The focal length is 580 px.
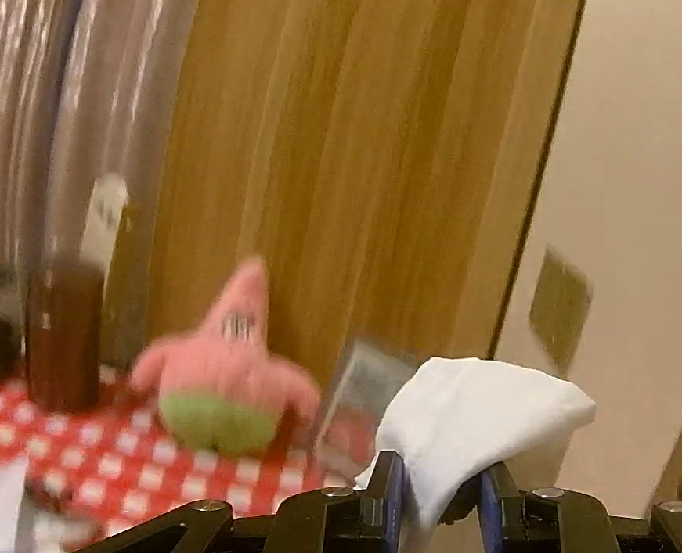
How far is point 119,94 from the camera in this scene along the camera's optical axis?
1.609 m

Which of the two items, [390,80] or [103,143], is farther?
[103,143]

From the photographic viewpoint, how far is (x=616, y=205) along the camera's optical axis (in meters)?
0.433

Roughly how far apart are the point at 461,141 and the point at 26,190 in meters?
1.480

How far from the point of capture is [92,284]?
27.65 inches

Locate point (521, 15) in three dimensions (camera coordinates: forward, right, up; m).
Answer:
(0.675, 0.218, 0.341)

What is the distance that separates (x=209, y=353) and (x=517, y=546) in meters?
0.631

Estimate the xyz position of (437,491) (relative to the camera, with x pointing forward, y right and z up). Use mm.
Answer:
(118, 20, -46)

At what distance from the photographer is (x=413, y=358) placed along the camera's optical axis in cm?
66.2

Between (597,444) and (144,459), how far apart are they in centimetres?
51.7

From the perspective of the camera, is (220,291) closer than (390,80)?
No

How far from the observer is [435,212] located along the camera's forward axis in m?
0.747

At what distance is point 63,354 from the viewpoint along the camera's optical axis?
0.697 meters

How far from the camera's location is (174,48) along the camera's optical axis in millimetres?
1561

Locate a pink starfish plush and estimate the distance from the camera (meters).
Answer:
(226, 369), 0.672 meters

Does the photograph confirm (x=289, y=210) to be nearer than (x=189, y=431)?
No

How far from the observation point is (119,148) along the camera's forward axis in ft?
5.319

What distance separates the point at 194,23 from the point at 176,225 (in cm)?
27.8
